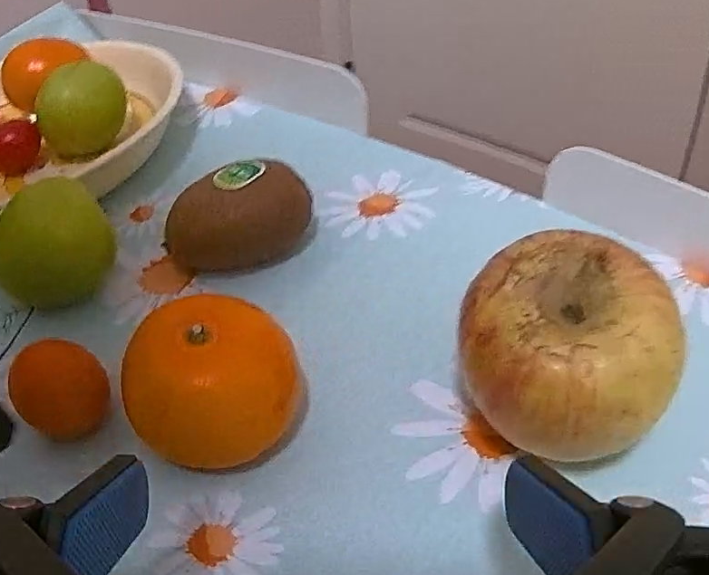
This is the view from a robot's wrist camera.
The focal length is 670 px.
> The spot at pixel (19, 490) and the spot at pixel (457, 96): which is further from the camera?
spot at pixel (457, 96)
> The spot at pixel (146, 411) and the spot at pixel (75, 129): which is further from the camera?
spot at pixel (75, 129)
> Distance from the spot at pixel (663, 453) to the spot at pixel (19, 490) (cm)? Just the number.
22.3
